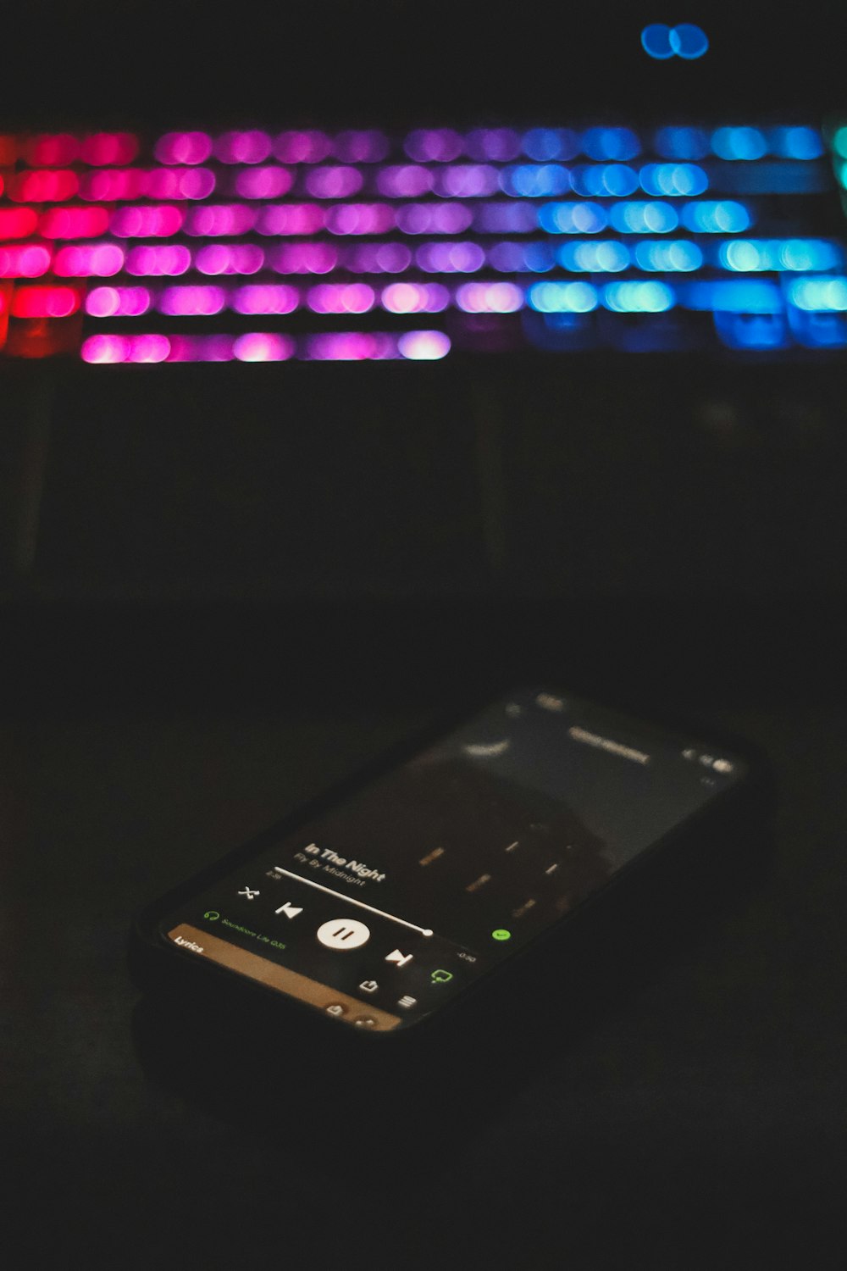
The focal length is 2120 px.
What's the physical length of the dark phone case at x=511, y=979? Answer in a sentence.
It comes to about 0.134 m.
Longest side of the smartphone at x=448, y=864 — how long? Answer in a sentence.
I make the smartphone at x=448, y=864 about 0.138 m.
Find the true width of the dark phone case at x=511, y=979. Tell me briefly.
Roughly 0.064 m.
